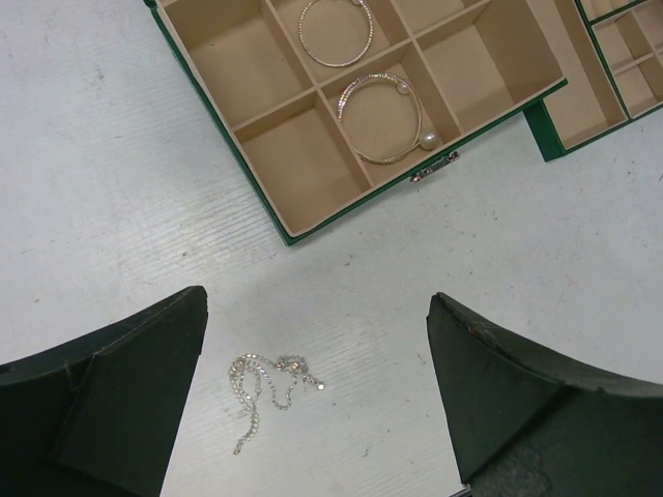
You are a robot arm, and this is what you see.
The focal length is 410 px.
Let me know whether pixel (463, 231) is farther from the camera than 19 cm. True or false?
True.

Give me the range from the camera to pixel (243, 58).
Around 30.7 cm.

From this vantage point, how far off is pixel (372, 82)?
Around 31.7 cm.

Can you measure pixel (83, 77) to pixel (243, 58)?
Around 11.8 cm.

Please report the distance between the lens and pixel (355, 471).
Around 32.6 cm.

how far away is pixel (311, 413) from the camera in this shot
Around 32.0 cm.

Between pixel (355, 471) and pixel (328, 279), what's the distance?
Around 15.7 cm.

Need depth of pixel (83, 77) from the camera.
Around 29.6 cm.

